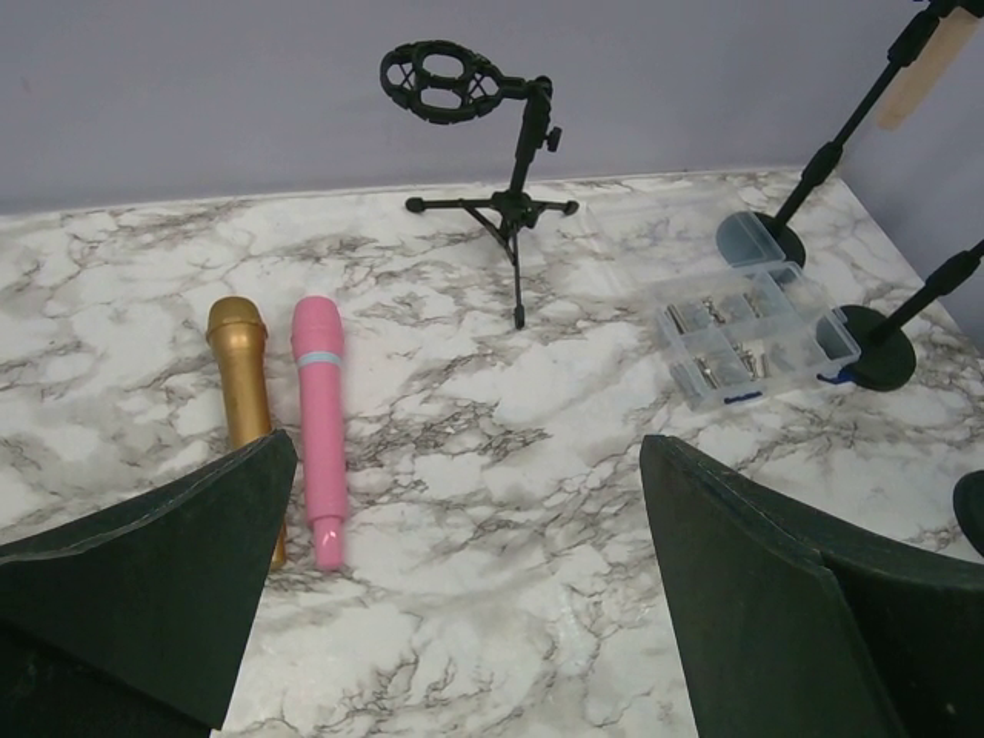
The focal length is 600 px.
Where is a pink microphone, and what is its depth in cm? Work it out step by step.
Pixel: (315, 339)
Edges: (302, 433), (343, 433)
Apparent size = 343 - 302 = 41 px
Physical size ≈ 3.2 cm
Distance = focal length · physical size / apparent size = 600 · 3.2 / 41 = 46.8 cm
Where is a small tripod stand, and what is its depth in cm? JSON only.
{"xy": [517, 208], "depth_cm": 60.4}
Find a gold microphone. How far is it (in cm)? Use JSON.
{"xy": [237, 331], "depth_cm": 49.8}
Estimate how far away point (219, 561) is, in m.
0.11
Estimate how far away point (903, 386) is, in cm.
65.4
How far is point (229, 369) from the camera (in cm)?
48.7
